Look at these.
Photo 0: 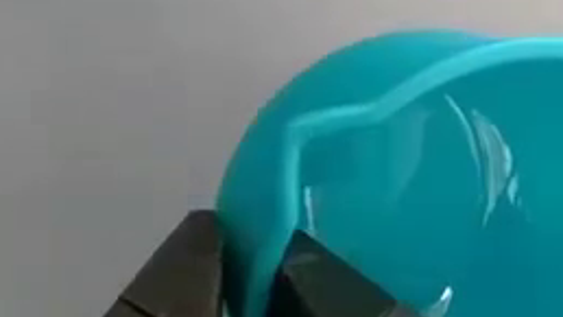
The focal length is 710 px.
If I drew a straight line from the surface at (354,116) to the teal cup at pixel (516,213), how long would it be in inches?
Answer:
2.0 inches.
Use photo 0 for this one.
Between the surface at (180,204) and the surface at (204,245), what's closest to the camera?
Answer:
The surface at (204,245).
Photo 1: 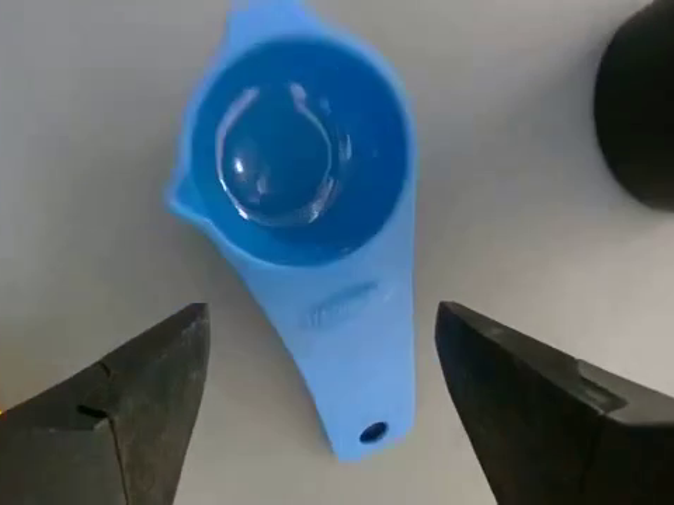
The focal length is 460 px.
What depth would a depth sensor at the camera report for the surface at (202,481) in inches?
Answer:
5.6 inches.
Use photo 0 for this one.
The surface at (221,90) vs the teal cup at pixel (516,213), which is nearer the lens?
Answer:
The teal cup at pixel (516,213).
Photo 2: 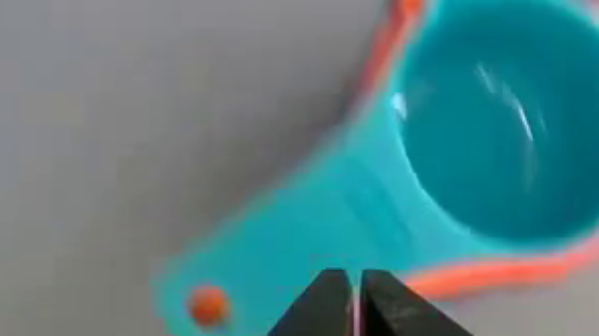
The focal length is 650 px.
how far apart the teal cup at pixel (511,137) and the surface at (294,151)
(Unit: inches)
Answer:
2.7 inches.
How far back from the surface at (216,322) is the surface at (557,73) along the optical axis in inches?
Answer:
1.3 inches.
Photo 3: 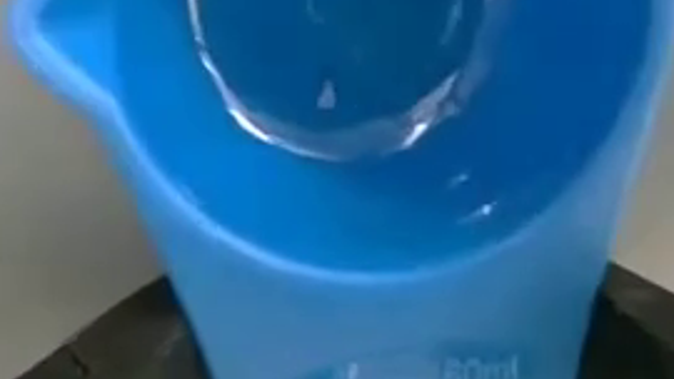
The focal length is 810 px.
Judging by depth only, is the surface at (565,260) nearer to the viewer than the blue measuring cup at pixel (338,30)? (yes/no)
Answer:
Yes.
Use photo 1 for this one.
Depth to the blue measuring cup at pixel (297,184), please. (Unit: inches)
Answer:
5.0 inches.
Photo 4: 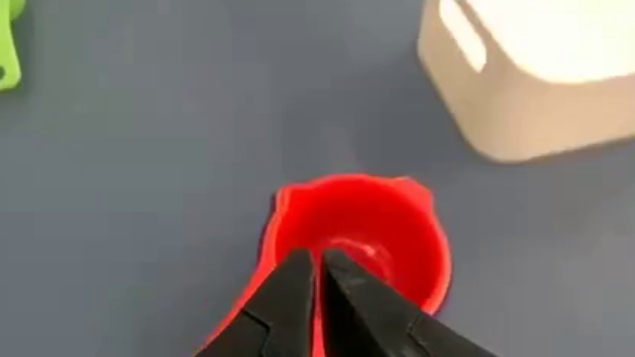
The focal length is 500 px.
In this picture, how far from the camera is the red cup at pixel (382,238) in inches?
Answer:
9.7 inches.
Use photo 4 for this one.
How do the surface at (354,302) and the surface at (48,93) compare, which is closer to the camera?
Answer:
The surface at (354,302).
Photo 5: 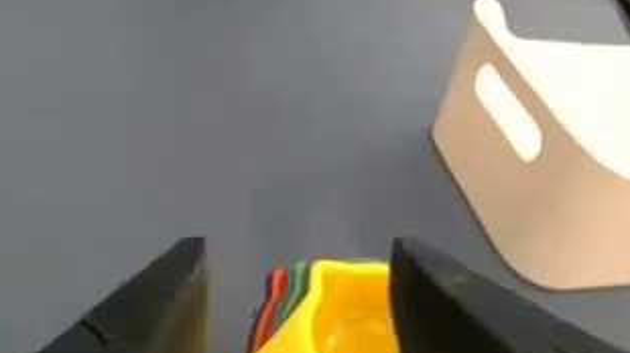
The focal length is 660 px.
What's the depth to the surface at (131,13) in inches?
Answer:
15.7 inches.
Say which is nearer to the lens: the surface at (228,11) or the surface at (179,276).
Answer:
The surface at (179,276).
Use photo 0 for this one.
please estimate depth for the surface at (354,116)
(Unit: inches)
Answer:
3.8 inches.
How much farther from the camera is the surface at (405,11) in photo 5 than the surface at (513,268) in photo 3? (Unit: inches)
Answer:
16.2 inches.
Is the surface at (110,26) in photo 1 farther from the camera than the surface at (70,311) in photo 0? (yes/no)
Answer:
No.
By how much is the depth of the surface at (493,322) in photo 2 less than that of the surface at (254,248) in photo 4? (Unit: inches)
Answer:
2.3 inches.
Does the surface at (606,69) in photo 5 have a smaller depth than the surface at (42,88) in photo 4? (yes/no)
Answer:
No.
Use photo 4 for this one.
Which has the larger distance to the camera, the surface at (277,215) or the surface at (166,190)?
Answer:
The surface at (166,190).
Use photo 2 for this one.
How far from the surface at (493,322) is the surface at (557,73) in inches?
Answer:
3.4 inches.
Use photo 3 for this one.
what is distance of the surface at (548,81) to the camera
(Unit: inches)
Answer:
3.5 inches.
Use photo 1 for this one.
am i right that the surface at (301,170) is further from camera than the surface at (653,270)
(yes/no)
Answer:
No.
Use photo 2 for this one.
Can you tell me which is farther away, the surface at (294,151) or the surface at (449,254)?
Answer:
The surface at (294,151).
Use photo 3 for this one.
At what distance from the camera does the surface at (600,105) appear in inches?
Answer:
3.1 inches.
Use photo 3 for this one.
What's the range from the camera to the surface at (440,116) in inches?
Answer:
4.1 inches.
